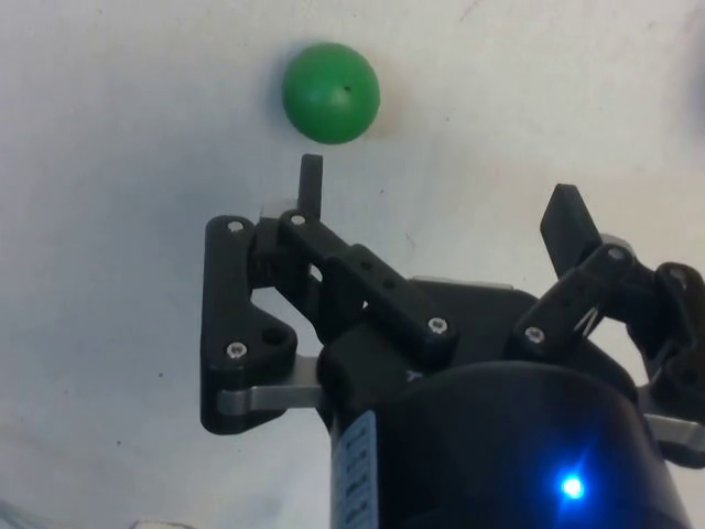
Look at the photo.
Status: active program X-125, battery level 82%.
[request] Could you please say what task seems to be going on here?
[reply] The robot seems to be reaching towards a round green object, perhaps to pick it up.
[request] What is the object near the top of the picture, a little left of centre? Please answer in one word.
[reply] Ball
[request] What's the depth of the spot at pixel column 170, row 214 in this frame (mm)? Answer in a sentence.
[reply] The spot at pixel column 170, row 214 is at a depth of 369 mm.
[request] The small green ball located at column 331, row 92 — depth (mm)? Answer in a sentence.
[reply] The camera is separated from the small green ball located at column 331, row 92 by 282 mm.
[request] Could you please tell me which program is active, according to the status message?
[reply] The active program is X-125.
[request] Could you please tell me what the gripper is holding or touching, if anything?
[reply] The gripper doesn't appear to be holding anything, as its fingers are open and empty.
